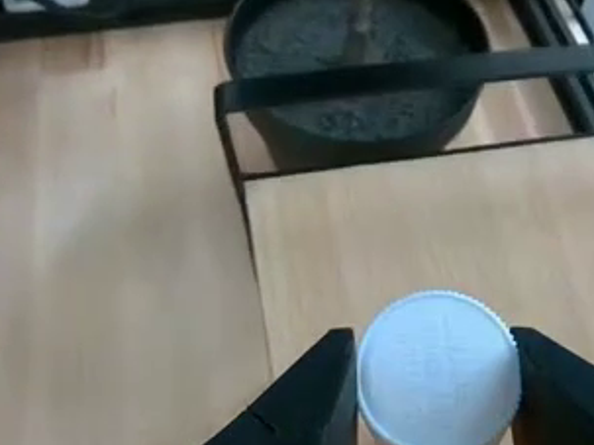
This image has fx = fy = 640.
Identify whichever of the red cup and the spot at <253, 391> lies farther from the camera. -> no red cup visible
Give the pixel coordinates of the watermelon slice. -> not in the image
